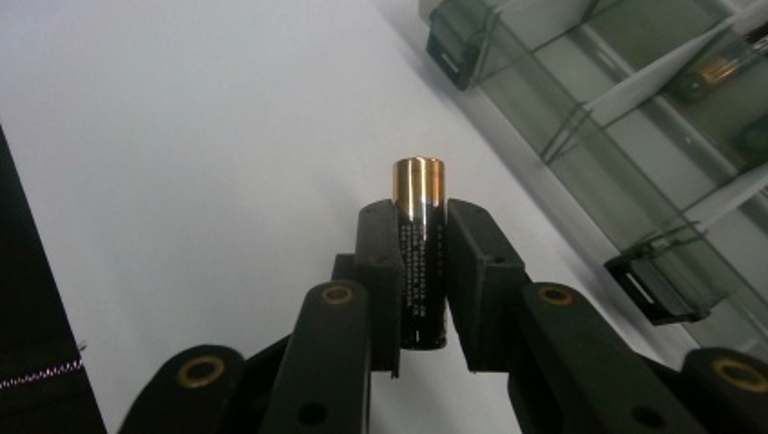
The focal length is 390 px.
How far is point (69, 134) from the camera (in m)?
0.180
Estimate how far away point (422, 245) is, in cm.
10.1
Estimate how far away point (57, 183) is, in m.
0.172
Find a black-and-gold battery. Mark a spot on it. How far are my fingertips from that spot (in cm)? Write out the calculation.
Where the fingertips would meet: at (414, 246), depth ≈ 11.2 cm
Black-and-gold battery: at (419, 170), depth ≈ 10.5 cm
Ahead = object depth - fingertip depth = 10.5 - 11.2 = -0.7 cm
Right of the fingertips ≈ 0.1 cm
Down from the fingertips ≈ -2.1 cm
Distance = sqrt(ahead^2 + right^2 + down^2) = sqrt((-0.7)^2 + 0.1^2 + (-2.1)^2) = 2.2 cm
